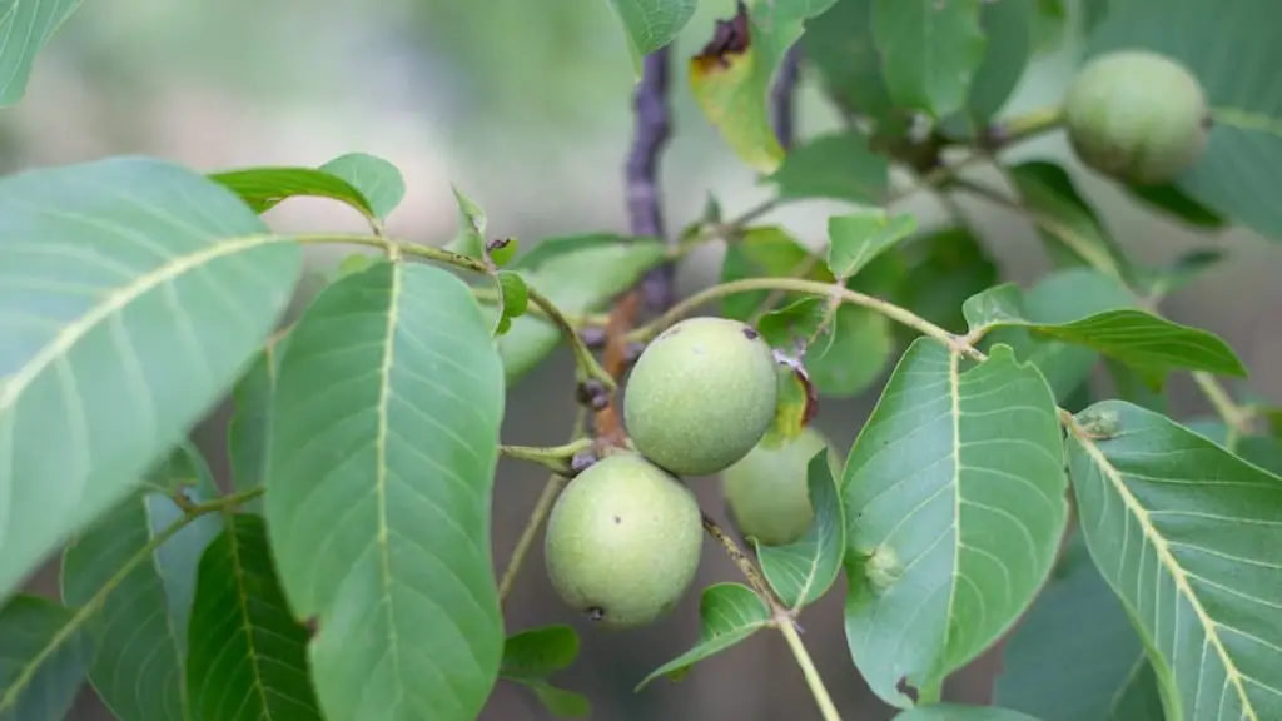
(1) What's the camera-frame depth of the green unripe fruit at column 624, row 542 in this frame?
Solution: Somewhere near 450 millimeters.
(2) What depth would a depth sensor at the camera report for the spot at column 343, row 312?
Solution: 391 millimeters or so.
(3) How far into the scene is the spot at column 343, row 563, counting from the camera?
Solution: Looks like 378 millimeters.
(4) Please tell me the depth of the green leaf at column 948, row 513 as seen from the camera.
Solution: 423 millimeters or so.
